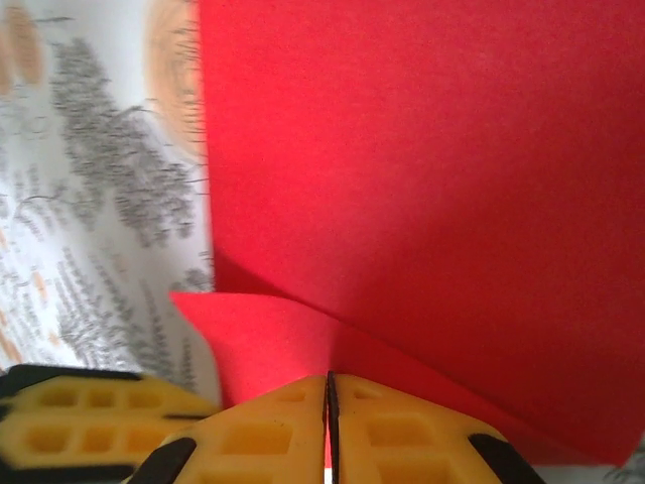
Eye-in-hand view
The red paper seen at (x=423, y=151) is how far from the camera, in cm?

6.4 cm.

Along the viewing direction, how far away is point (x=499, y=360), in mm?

66 mm.

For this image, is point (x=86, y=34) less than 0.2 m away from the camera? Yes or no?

Yes.

